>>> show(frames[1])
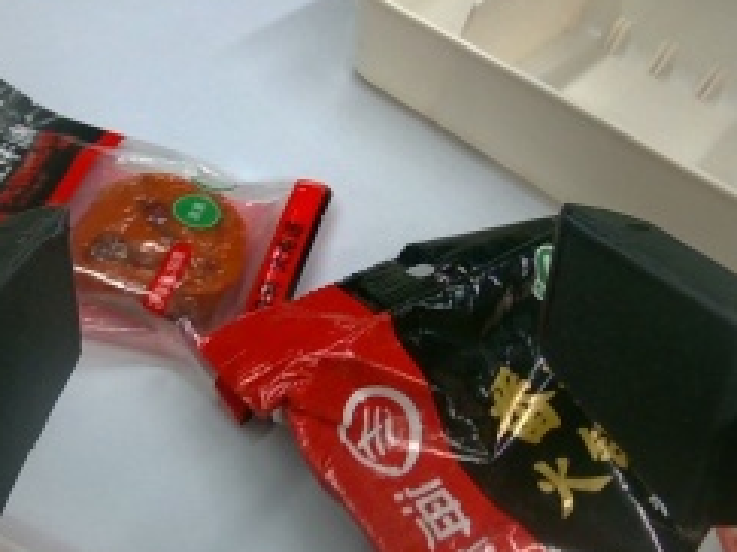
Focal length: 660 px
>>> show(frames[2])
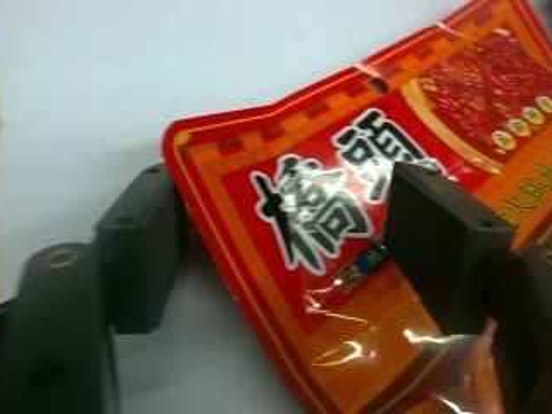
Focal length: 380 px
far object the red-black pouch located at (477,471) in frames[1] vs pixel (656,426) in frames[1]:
The red-black pouch located at (477,471) in frames[1].
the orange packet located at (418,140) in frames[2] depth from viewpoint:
131 millimetres.
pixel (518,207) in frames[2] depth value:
122 millimetres.
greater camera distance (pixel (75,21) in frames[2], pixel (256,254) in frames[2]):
Pixel (75,21) in frames[2].
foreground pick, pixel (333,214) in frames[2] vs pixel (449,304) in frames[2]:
Pixel (449,304) in frames[2].
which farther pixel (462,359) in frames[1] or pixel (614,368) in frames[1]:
Pixel (462,359) in frames[1].
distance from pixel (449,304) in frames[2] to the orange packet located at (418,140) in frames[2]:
71 millimetres.
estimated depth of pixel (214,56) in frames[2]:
135 millimetres.
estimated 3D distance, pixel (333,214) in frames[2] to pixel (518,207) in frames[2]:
62 millimetres.
